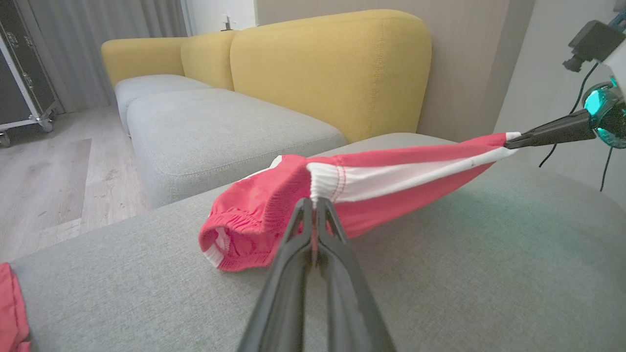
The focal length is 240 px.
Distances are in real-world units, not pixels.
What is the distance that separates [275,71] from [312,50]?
27.7cm

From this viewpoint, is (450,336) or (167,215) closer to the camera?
(450,336)

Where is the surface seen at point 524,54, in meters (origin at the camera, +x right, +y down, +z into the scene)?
(0.756, -0.478, 0.821)

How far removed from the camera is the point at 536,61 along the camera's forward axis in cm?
80.3

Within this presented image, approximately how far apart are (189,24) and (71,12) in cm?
110.1

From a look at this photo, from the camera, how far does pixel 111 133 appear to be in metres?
1.776

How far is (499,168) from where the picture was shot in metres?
0.446

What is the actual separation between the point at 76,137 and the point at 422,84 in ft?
7.690

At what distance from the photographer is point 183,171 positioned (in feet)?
1.726

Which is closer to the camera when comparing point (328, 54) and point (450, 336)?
point (450, 336)

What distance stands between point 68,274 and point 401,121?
0.887m

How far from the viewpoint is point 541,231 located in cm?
29.7

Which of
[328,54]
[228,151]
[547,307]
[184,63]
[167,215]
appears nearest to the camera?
[547,307]

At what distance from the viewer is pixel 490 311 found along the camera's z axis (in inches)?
8.02

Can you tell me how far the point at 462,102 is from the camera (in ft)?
2.648

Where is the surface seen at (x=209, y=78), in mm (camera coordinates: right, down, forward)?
(-758, -790, 1725)

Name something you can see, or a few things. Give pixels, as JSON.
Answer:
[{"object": "shorts", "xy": [274, 210]}]

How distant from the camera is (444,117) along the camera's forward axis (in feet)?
2.844
